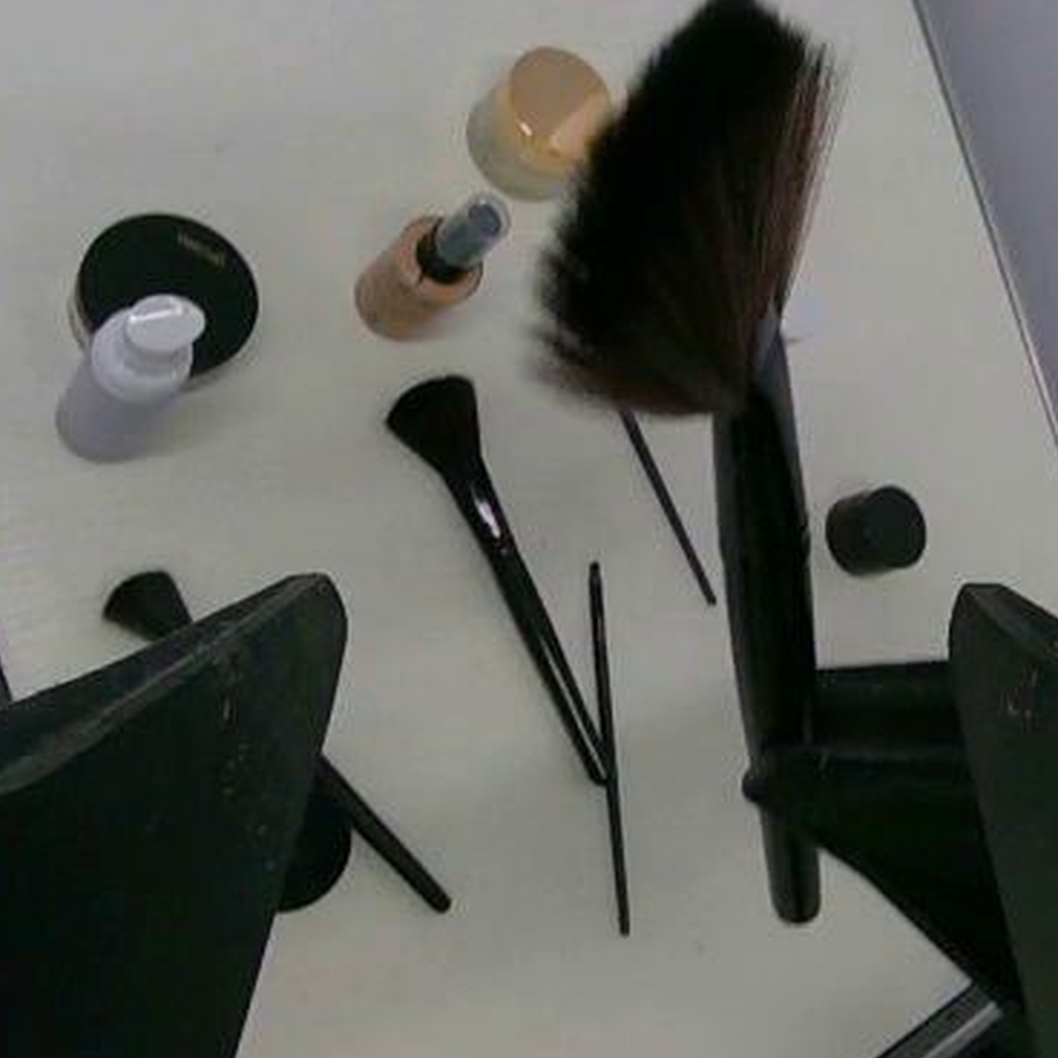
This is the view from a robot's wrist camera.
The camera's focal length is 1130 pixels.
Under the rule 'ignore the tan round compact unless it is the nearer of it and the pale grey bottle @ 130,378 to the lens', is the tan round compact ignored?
yes
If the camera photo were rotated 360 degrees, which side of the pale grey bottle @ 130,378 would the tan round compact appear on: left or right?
right
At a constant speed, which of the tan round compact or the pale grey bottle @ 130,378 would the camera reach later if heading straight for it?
the tan round compact
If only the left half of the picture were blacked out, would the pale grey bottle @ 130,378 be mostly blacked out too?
yes
